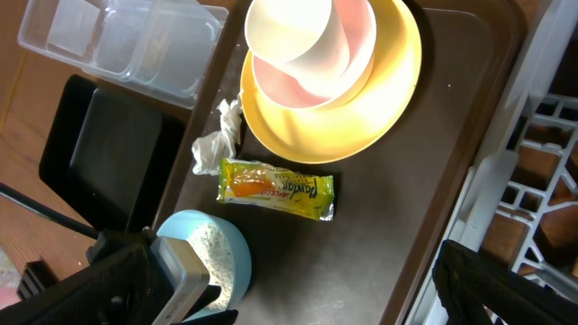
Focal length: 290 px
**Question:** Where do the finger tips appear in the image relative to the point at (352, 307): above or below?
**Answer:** Above

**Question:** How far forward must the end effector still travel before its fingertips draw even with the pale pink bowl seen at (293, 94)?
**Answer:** 8.8 inches

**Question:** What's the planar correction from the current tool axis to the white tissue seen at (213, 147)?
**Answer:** 3.2 inches to the left and 2.0 inches down

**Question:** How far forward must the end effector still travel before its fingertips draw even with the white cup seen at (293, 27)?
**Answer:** 7.2 inches

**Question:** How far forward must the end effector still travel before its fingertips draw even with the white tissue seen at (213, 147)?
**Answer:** 9.0 inches

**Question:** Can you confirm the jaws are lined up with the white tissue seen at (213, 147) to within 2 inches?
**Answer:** No

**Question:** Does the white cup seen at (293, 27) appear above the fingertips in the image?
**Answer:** Yes

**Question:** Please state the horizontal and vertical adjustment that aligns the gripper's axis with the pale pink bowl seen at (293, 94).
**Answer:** 0.2 inches to the right and 0.4 inches up

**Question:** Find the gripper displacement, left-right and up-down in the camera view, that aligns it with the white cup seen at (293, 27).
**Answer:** 0.2 inches to the right and 2.8 inches up

